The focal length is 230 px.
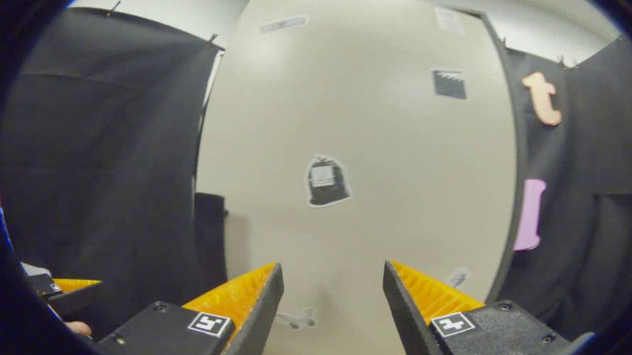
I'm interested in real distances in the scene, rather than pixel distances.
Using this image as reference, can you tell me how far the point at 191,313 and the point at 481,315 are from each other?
4.72 inches

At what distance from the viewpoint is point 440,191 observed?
228 millimetres

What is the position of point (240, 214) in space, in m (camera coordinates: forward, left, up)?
(0.301, 0.102, -0.055)

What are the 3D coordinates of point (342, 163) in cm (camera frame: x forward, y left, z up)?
(26.4, -3.0, 1.9)

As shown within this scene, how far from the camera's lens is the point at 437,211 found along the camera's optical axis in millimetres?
227

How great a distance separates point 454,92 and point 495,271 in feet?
0.830

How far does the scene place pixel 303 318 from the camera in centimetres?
27.1

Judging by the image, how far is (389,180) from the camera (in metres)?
0.246

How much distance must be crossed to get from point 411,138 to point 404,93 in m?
0.064

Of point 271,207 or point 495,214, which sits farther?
point 271,207

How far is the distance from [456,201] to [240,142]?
0.931 ft

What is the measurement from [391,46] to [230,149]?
0.273 m

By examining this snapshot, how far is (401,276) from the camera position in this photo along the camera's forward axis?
117 millimetres

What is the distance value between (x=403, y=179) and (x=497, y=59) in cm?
24.3

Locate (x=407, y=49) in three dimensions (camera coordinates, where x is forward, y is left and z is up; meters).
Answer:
(0.245, -0.116, 0.192)

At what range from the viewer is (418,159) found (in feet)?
0.778

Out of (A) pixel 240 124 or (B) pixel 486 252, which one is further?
(A) pixel 240 124

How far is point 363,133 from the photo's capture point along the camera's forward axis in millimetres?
258

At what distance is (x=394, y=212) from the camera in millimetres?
243

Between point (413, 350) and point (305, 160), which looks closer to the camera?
point (413, 350)

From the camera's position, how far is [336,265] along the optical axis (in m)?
0.260

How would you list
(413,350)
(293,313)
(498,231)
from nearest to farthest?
1. (413,350)
2. (498,231)
3. (293,313)

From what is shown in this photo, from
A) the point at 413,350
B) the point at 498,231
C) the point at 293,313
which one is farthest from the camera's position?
the point at 293,313
